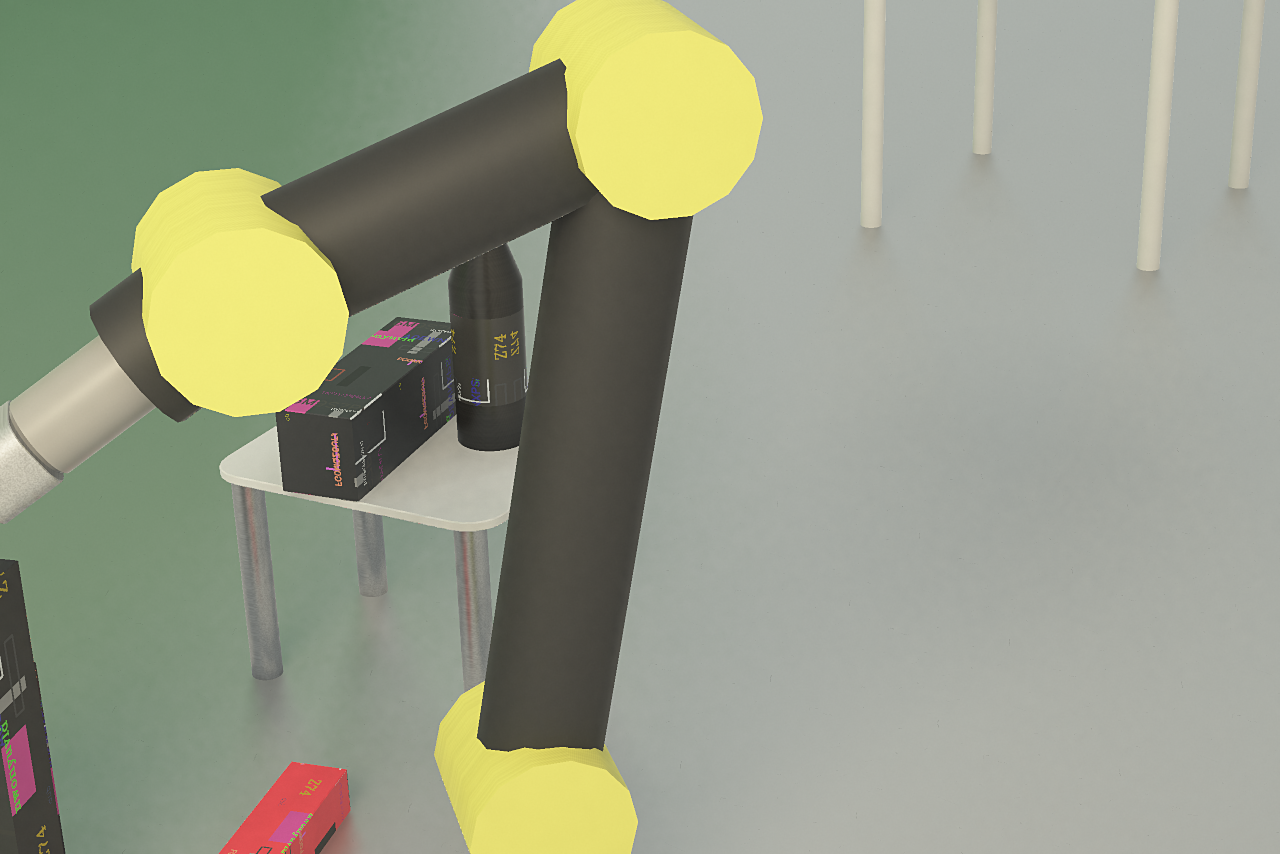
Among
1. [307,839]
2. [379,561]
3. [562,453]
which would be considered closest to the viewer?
[562,453]

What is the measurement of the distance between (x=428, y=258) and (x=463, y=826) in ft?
1.241

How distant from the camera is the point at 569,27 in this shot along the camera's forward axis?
49.09 inches

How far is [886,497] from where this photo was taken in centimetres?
212.3

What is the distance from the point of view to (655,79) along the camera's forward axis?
118.6 centimetres

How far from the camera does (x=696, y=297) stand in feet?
8.711

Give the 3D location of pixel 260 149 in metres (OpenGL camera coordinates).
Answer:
(-0.576, 0.421, -3.299)

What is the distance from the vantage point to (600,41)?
1200 mm

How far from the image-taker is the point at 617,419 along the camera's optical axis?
127.8cm

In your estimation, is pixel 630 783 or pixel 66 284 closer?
pixel 630 783

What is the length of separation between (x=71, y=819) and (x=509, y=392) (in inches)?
18.64

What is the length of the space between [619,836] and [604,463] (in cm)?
25.1

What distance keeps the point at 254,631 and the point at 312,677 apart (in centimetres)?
6.4

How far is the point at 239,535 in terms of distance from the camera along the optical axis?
5.831 feet

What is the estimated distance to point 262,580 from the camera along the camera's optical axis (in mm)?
1791

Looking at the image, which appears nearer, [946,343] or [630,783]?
[630,783]

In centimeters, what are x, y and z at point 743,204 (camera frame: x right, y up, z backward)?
(14.2, 30.6, -299.0)

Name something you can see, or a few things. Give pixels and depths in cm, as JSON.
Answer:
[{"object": "bottle", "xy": [488, 350], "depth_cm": 174.1}]
